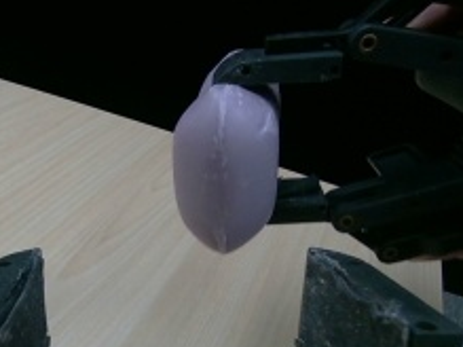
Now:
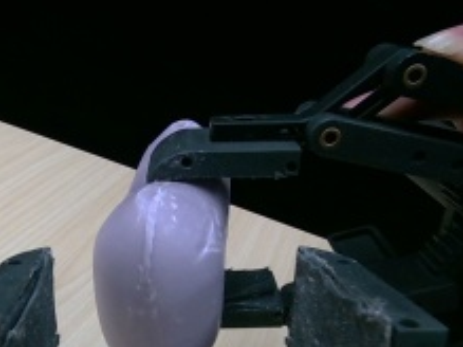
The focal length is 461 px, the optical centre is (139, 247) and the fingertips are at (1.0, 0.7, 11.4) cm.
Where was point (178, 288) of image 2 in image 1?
[244, 156]
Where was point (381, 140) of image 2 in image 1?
[412, 44]
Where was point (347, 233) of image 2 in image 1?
[386, 152]
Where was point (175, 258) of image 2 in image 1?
[242, 131]
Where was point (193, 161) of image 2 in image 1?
[251, 70]
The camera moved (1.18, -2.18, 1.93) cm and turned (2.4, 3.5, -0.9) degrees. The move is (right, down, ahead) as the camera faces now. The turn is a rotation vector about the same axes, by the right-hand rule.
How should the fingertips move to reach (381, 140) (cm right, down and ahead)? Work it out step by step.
In image 1: (412, 44)
Lens distortion: small
Without the rotation = (412, 44) rotated by (-2.4, -3.5, 0.9) degrees = (374, 77)
Parallax in y = 77 - 140 = -63 px
Pixels from centre = 77 - 247 = -170 px
Depth = (focal length * move down - pixels from centre * move ahead) / parallax = (461 * (-2.18) - (-170) * 1.93) / (-63) = (-1004.98 - (-328.1)) / (-63) = -676.88 / (-63) = 10.7 cm
Right of the camera = (x - centre x) * depth / focal length = (381 - 139) * 10.7 / 461 = 5.6 cm
Down from the camera = (y - centre y) * depth / focal length = (140 - 247) * 10.7 / 461 = -2.5 cm
Offset = (right, down, depth) - fingertips = (5.6, -2.5, 10.7) - (1.0, 0.7, 11.4) = (4.6, -3.2, -0.7) cm
Between the fingers? no
